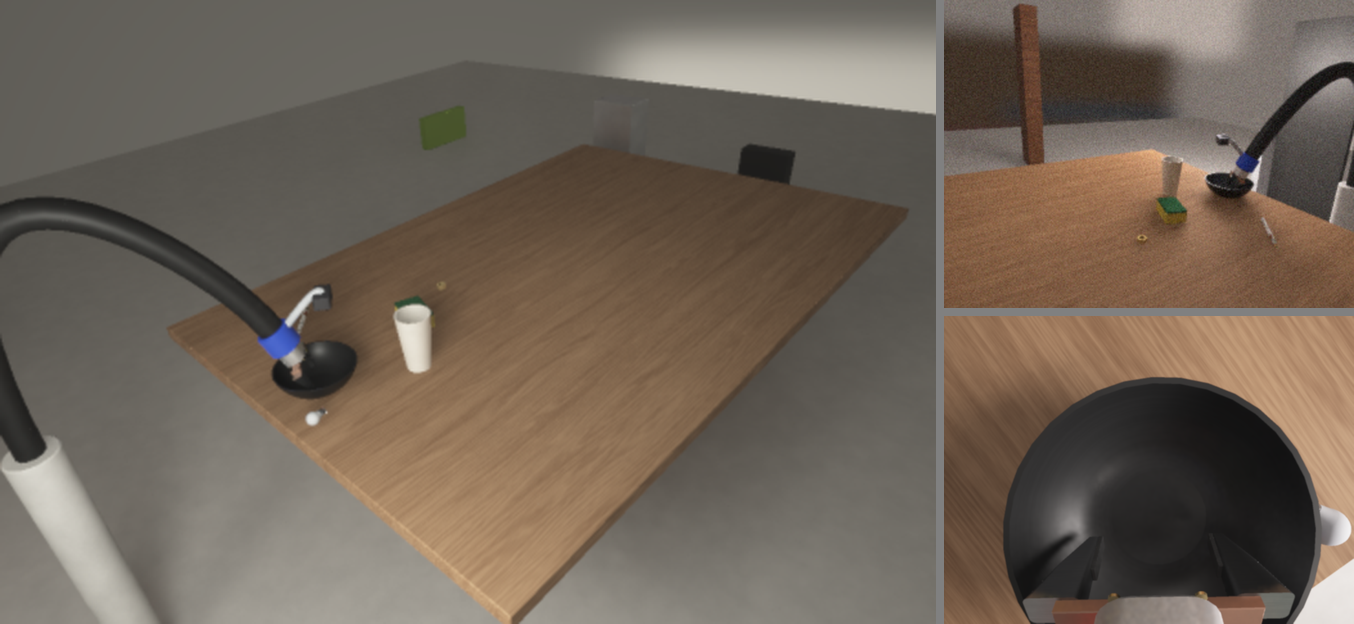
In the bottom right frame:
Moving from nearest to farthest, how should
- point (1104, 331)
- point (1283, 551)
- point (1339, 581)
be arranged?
point (1283, 551) < point (1104, 331) < point (1339, 581)

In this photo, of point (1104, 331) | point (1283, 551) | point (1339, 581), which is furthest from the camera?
point (1339, 581)

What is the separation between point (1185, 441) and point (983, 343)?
14.8 cm

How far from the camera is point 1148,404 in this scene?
0.132 m

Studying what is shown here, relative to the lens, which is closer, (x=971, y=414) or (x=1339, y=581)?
(x=971, y=414)

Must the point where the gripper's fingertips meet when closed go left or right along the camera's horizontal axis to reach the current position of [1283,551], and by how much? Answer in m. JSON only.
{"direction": "right", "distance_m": 0.070}

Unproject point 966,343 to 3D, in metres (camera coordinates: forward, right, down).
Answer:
(0.162, -0.121, -0.083)

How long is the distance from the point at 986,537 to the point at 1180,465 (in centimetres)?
14.1

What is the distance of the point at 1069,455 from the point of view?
0.138m

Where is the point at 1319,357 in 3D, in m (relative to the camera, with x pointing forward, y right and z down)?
(0.163, 0.114, -0.075)

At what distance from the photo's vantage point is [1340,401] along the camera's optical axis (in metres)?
0.165

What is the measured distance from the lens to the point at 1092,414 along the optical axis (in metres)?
0.126

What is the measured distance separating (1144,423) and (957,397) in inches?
5.05

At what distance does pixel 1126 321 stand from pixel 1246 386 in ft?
0.298

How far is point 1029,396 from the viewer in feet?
0.537

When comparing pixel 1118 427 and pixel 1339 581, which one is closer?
pixel 1118 427

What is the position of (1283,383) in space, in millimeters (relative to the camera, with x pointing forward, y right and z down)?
(164, 90, -58)

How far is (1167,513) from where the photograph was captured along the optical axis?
16.3cm

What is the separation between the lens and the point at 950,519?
0.548 ft

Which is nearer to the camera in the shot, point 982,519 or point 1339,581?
point 982,519

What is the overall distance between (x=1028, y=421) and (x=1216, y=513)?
0.459 feet

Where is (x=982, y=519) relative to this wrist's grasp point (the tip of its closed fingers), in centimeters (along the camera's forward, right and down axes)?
(2.2, -11.7, -0.8)

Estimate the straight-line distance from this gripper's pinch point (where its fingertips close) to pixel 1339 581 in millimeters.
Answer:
948

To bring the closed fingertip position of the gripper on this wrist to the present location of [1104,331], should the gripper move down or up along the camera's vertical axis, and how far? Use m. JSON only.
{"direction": "up", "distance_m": 0.133}

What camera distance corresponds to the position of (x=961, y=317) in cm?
16.1

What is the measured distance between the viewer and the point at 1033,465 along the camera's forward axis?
0.122 meters

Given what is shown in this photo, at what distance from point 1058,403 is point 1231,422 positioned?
0.111 meters
